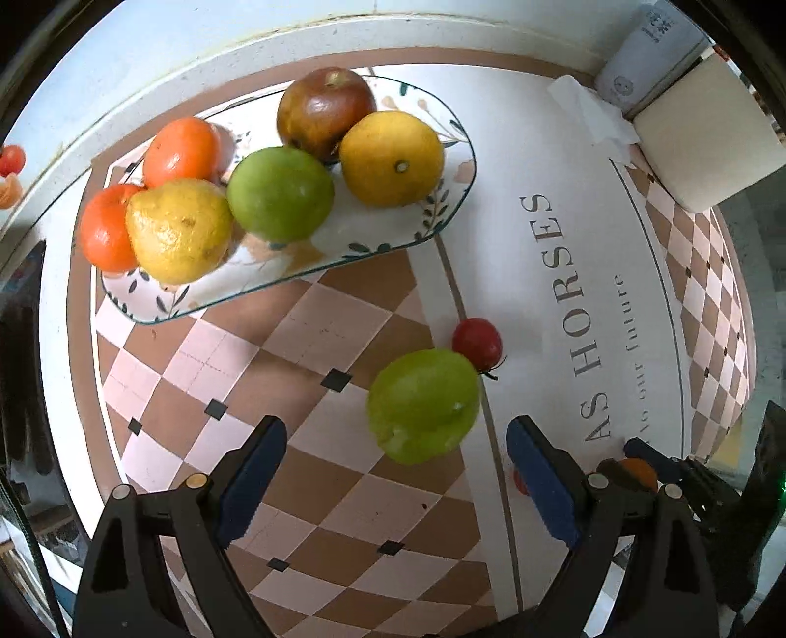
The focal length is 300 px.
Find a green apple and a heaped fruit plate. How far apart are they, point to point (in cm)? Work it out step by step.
Green apple: at (424, 399), depth: about 12.4 cm
Heaped fruit plate: at (356, 231), depth: about 16.5 cm
Offset across the image: about 9.3 cm
Depth offset = 16.5 - 12.4 = 4.1 cm
Straight-line distance = sqrt(offset across the image^2 + depth offset^2) = sqrt(9.3^2 + 4.1^2) = 10.2 cm
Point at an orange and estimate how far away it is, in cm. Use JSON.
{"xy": [186, 149], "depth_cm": 12.3}
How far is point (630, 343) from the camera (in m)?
0.191
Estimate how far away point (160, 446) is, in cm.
15.1
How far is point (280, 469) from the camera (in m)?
0.159
